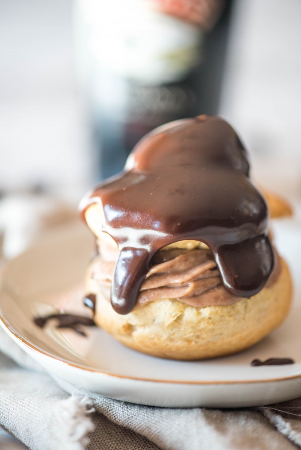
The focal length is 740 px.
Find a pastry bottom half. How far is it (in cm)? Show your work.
Location: (195, 323)
Opposite edges: (100, 326), (286, 313)
Size in the image = √((286 - 100)² + (326 - 313)²) = 186 px
Actual size ≈ 6.3 cm
Depth = focal length × actual size / size in the image = 740 × 6.3 / 186 = 25.1 cm
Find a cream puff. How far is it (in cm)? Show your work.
Location: (186, 247)
Opposite edges: (177, 121), (195, 358)
Size in the image = √((195 - 177)² + (358 - 121)²) = 238 px
Actual size ≈ 8.0 cm
Depth = focal length × actual size / size in the image = 740 × 8.0 / 238 = 24.9 cm
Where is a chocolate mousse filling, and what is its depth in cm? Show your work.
Location: (172, 277)
Opposite edges: (91, 269), (270, 284)
Size in the image = √((270 - 91)² + (284 - 269)²) = 180 px
Actual size ≈ 6.0 cm
Depth = focal length × actual size / size in the image = 740 × 6.0 / 180 = 24.7 cm
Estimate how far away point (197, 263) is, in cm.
24.9
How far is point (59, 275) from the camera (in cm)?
32.9
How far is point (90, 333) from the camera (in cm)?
27.9
